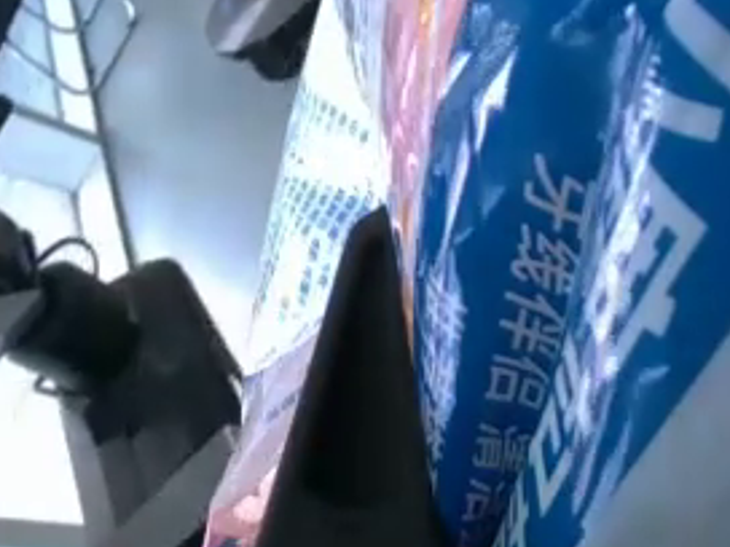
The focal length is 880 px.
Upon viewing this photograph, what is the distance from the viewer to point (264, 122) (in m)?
2.351

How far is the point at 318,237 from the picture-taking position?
136 millimetres

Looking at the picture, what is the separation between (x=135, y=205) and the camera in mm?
2804

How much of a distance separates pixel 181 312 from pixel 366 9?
56.7cm

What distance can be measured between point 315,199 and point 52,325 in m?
0.520

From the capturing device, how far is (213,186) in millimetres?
2447

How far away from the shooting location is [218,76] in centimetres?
263.5

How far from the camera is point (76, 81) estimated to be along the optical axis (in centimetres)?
346.5

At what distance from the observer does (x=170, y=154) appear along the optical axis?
8.908 ft

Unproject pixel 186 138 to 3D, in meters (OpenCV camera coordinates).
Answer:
(-0.542, -0.413, 2.667)

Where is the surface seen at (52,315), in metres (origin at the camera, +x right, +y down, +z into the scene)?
(-0.218, 0.029, 0.610)

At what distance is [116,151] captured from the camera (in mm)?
3046

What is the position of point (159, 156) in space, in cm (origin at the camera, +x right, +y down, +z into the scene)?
(-64.9, -37.0, 277.4)

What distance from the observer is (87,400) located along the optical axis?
2.138ft
